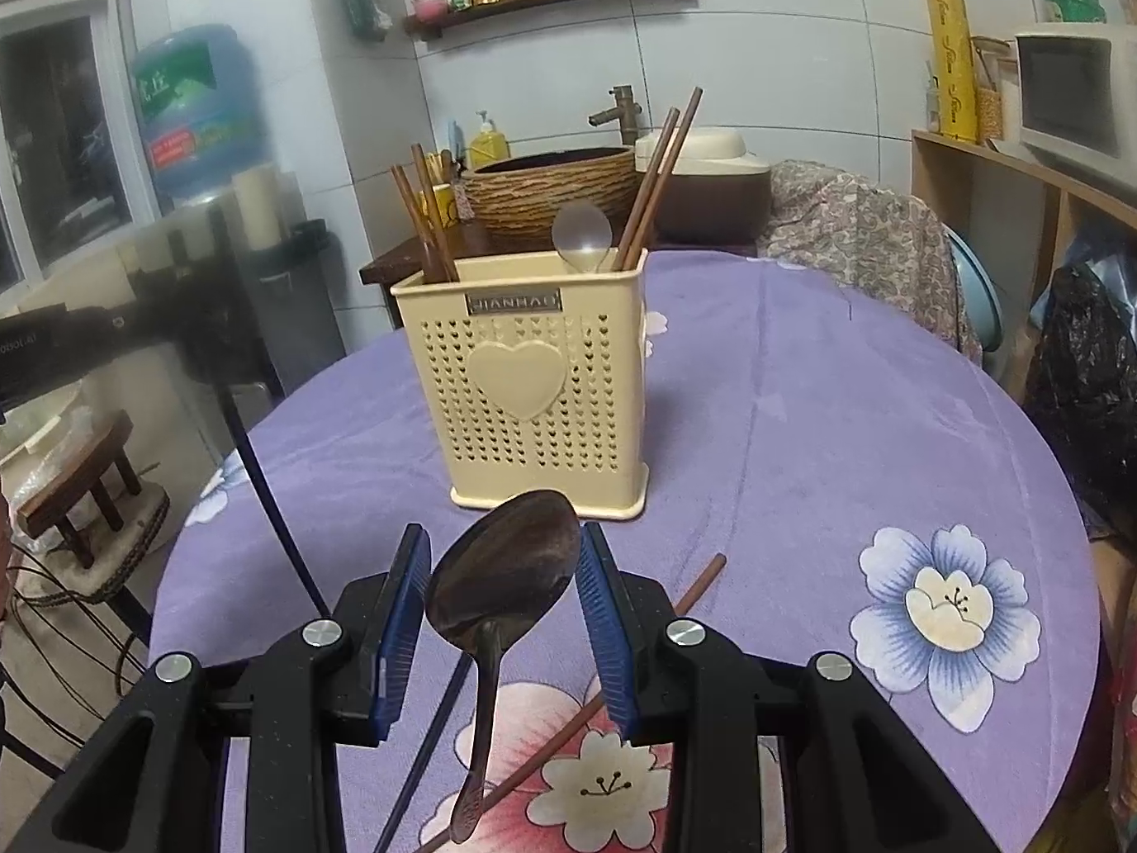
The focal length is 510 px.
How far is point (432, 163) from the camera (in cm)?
125.3
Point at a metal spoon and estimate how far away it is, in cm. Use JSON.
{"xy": [501, 585], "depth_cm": 10.7}
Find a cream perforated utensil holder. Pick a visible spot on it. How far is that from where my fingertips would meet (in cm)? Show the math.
Where the fingertips would meet: pixel (507, 548), depth ≈ 12.9 cm
Cream perforated utensil holder: pixel (524, 387), depth ≈ 28.6 cm
Ahead = object depth - fingertip depth = 28.6 - 12.9 = 15.7 cm
Right of the fingertips ≈ 1.1 cm
Down from the fingertips ≈ -4.8 cm
Distance = √(ahead² + right² + down²) = √(15.7² + 1.1² + (-4.8)²) = 16.5 cm
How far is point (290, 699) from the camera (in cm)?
6.1
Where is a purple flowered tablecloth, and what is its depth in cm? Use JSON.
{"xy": [790, 455], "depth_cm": 32.5}
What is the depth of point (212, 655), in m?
0.269
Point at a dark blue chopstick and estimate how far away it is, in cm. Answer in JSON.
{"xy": [425, 744], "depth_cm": 21.1}
